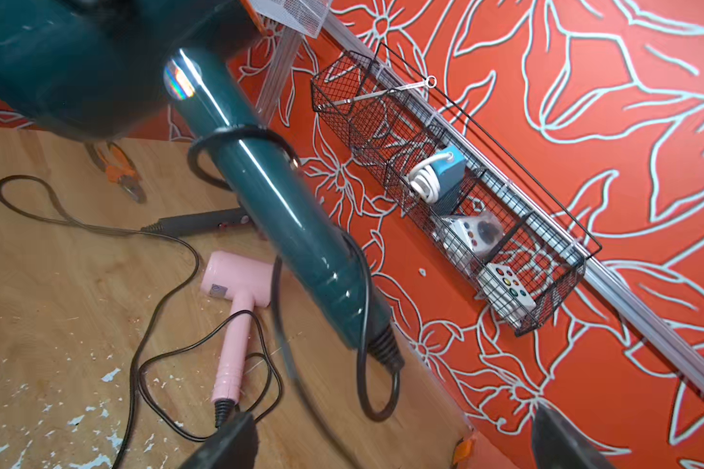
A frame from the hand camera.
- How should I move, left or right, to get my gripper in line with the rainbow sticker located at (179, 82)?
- Left
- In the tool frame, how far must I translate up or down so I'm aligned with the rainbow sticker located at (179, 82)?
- Up by 8.4 cm
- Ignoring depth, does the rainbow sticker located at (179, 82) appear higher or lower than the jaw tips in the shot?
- Higher
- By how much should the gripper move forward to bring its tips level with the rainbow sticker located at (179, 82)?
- 10.4 cm
